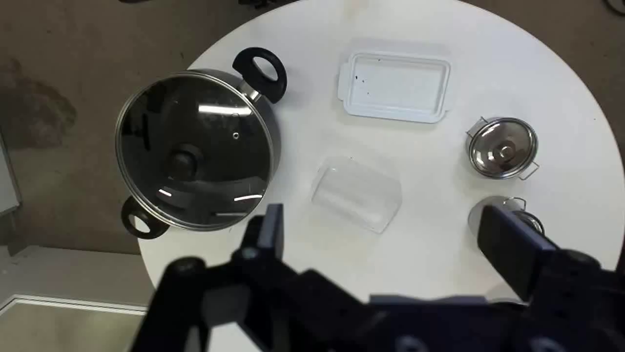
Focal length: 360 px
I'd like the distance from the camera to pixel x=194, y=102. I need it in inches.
22.6 in
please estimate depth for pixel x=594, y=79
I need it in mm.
1232 mm
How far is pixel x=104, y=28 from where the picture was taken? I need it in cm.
137.4 cm
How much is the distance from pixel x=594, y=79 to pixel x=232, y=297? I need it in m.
1.540 m
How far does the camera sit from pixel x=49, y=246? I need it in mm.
1791 mm
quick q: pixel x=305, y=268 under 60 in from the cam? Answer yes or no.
yes
